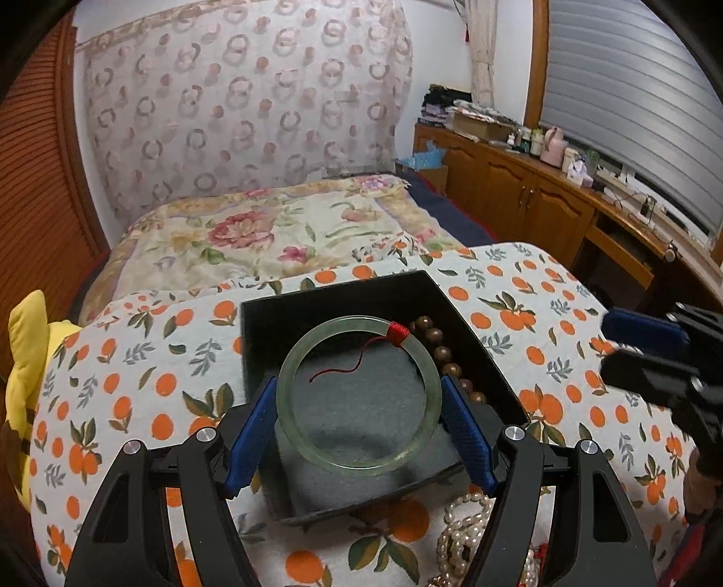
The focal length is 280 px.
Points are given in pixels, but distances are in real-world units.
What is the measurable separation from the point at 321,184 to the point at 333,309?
45.68 inches

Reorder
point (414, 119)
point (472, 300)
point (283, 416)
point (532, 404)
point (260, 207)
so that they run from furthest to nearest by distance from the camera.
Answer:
point (414, 119) → point (260, 207) → point (472, 300) → point (532, 404) → point (283, 416)

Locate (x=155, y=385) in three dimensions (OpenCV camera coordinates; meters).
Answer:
(-0.165, 0.063, 0.172)

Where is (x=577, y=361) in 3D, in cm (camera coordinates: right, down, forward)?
(21.2, 5.3, 20.7)

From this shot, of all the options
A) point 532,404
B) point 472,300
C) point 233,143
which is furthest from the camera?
point 233,143

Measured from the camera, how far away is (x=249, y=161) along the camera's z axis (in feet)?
5.280

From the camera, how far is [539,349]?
0.720ft

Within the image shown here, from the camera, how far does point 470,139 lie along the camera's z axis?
1404 millimetres

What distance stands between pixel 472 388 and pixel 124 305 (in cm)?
60.6

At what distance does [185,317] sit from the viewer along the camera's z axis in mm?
227

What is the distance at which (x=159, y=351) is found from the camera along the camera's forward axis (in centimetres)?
19.6

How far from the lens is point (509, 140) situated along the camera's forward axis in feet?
4.372

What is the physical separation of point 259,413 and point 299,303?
0.308 feet

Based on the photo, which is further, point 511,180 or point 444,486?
point 511,180

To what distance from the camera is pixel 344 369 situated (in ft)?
0.648

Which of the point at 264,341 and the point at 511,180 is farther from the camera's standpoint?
the point at 511,180

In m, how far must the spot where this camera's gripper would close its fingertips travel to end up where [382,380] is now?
0.066

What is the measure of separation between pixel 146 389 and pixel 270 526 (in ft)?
0.478

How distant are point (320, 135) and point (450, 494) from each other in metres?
2.050

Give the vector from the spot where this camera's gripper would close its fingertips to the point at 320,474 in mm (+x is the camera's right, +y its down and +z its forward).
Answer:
(-23, 63, 9)

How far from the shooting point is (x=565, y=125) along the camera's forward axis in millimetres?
1110

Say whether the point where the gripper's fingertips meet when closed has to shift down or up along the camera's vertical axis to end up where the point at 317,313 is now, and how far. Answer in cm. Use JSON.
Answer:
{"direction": "up", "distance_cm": 3.1}

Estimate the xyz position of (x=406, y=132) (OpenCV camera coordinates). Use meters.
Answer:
(0.356, -1.381, 1.870)

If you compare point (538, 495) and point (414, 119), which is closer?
point (538, 495)

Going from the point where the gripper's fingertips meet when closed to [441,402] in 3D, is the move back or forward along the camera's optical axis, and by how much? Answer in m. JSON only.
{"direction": "back", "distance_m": 0.020}

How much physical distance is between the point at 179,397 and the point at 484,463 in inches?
7.97

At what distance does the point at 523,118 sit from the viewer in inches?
51.77
